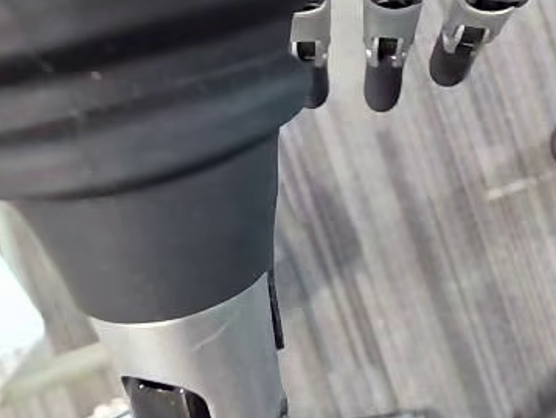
> Of point (238,333) and point (300,14), is the latter farther from the camera? (yes/no)
yes
> Of point (13,365) and point (202,373), is the latter farther from the camera? (yes/no)
no
> Of point (410,328) and point (320,20), is the latter farther from the camera? (yes/no)
no
> What is the distance between the camera and point (455,59)? Give it in cm. Number only.
16.5
> Point (300,14) and point (238,333): distance? Give it in cm. Number only.
10.7
> Let me check the distance from point (410,328) to point (13,365). Give it in cm. Number only.
47.4
> How far do you reckon point (455,59) is from point (202,373)? Give it in cm. Number only.
14.5
